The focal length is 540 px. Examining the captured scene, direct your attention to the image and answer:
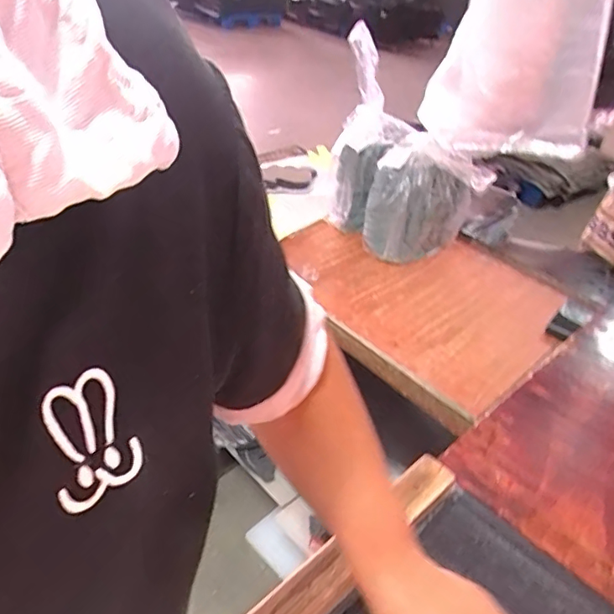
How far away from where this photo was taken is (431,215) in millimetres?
1143

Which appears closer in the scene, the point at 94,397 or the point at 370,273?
the point at 94,397

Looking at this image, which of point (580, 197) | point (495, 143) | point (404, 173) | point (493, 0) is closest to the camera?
point (493, 0)

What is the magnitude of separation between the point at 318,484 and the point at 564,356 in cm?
42.7

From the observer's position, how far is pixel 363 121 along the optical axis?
1.21 meters

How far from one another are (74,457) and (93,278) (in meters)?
0.06

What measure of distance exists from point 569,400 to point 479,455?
0.15m

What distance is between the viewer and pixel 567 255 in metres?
2.11

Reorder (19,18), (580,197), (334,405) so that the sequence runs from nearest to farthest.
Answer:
1. (19,18)
2. (334,405)
3. (580,197)

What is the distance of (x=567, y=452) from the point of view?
1.740 ft

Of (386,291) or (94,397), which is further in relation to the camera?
(386,291)

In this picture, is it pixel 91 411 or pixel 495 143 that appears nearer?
pixel 91 411

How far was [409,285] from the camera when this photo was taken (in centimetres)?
111.7

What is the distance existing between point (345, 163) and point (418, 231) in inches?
9.10

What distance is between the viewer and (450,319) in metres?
1.04

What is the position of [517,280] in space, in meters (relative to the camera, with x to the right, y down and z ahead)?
(0.442, -0.056, 1.129)

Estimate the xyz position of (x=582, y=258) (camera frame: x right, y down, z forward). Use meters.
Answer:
(1.053, -0.184, 2.049)

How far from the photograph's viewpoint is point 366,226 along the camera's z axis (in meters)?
1.16

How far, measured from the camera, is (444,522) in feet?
1.45

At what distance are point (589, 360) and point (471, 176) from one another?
1.586 feet

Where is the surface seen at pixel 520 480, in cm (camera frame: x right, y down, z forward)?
(19.7, 16.0, 49.6)

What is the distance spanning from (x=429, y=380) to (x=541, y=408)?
312 millimetres

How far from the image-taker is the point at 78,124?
6.39 inches
